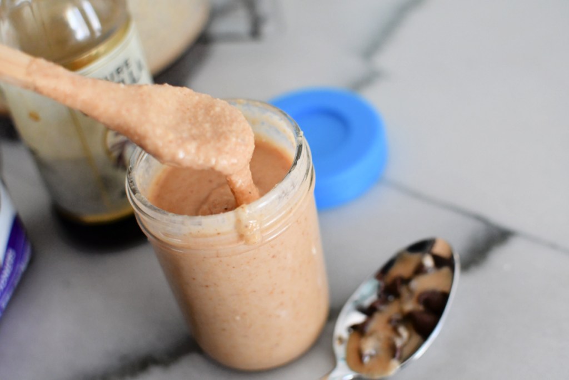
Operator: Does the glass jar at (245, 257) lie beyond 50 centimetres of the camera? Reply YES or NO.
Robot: NO.
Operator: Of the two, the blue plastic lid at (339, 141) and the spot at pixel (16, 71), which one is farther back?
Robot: The blue plastic lid at (339, 141).
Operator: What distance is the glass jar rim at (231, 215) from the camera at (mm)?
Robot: About 393 millimetres.
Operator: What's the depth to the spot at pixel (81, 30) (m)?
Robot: About 0.468 metres.
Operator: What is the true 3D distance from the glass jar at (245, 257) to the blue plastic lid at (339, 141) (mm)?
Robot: About 177 millimetres.
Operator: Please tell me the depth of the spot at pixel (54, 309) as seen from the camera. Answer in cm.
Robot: About 51.7 centimetres.
